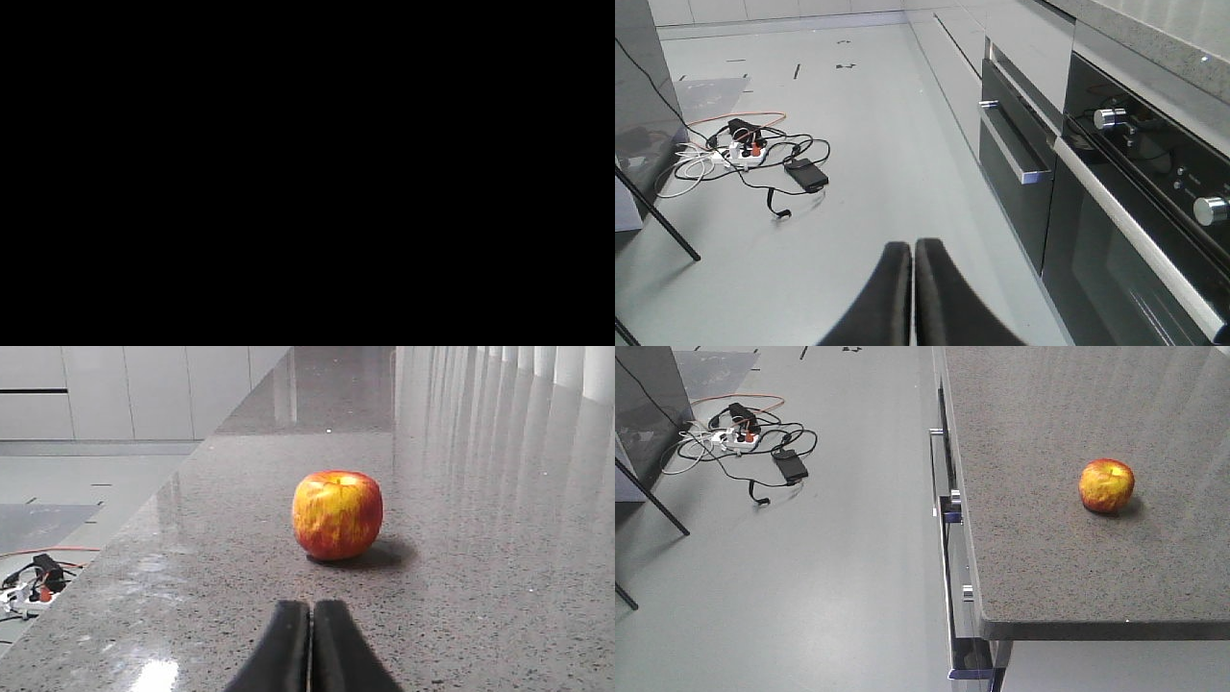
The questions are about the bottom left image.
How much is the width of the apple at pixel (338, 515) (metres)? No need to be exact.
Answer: 0.07 m
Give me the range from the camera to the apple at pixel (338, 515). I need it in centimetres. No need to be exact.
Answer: 44 cm
